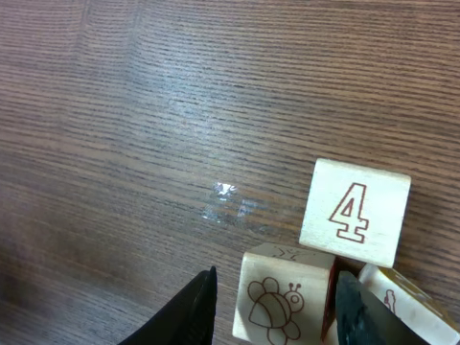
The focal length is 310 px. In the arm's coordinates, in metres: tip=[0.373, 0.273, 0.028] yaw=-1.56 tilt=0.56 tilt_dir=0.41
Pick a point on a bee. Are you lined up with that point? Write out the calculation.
Bee: pixel (274, 288)
Where the gripper would land: (281, 279)
Offset right in the image ≈ -0.003 m
Offset up in the image ≈ -0.004 m
Image right, in the arm's axes = (cos(yaw), sin(yaw)) = (cos(-1.56), sin(-1.56)) = (0.011, -1.000)
Image up, in the arm's axes = (-sin(yaw), cos(yaw)) = (1.000, 0.011)
Move = offset right · image right + offset up · image up = -0.003 · (0.011, -1.000) + (-0.004) · (1.000, 0.011) = (-0.004, 0.003) m
New position = tip + move = (0.373, 0.273) + (-0.004, 0.003) = (0.369, 0.276) m
Length of the move = √((-0.004)² + 0.003²) = 0.005 m
Lined up (within 0.02 m)? 0.005 < 0.02, so yes
